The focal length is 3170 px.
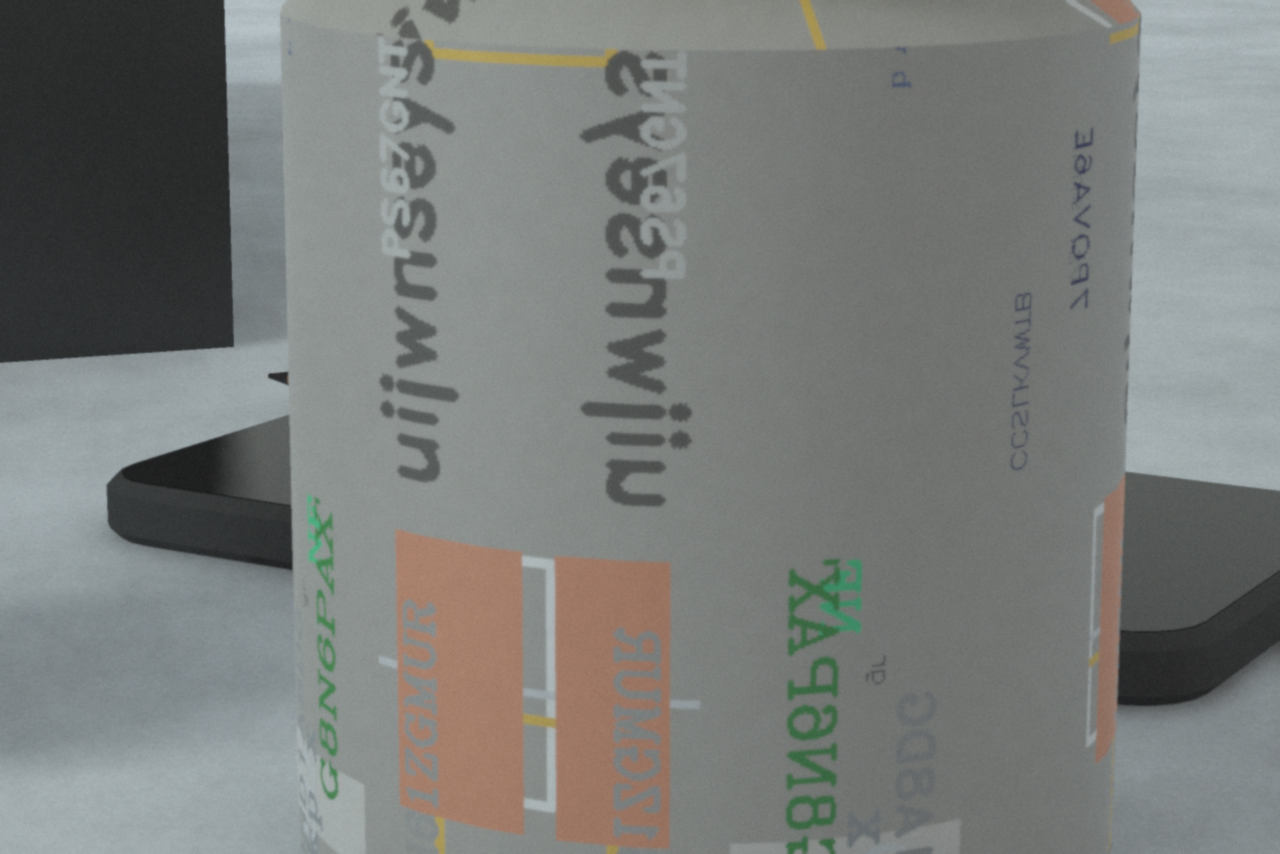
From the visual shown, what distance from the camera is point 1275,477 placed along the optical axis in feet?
1.450

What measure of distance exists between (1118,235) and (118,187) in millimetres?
288

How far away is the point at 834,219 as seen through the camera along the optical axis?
0.239 metres

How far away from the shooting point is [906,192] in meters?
0.240

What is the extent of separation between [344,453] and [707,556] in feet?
0.110

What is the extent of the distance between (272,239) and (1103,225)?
0.401 meters

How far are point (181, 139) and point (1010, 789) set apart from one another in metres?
0.294

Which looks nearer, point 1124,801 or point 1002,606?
point 1002,606

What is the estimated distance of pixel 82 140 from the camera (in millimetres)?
516

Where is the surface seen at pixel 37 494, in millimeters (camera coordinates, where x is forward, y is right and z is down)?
(432, -82, 9)

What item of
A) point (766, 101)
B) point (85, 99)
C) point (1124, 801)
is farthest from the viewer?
point (85, 99)

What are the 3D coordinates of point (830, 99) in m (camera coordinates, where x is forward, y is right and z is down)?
(0.237, 0.014, -0.024)

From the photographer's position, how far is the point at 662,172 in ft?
0.779

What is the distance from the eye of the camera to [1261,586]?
357mm

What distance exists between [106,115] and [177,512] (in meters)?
0.136

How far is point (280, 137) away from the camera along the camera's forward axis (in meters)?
0.795

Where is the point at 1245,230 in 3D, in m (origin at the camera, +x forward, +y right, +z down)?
(0.653, 0.125, -0.040)

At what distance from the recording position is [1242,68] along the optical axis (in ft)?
3.121

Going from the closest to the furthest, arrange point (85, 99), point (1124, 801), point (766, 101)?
1. point (766, 101)
2. point (1124, 801)
3. point (85, 99)

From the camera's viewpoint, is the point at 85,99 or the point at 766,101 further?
the point at 85,99

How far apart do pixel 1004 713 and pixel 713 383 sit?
0.038m

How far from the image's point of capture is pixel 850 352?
0.793ft

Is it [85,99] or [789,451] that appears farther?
[85,99]
